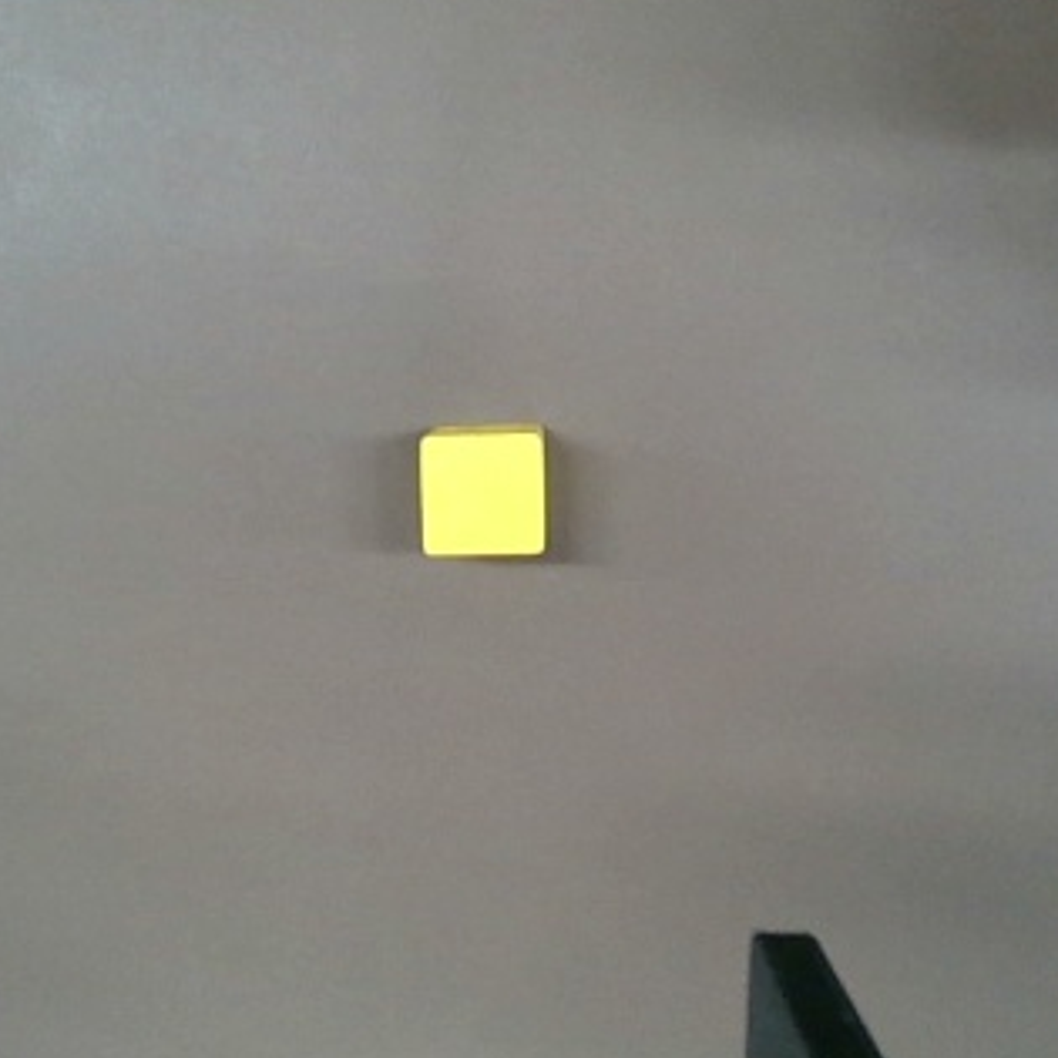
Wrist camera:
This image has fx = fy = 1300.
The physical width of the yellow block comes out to 0.051m.
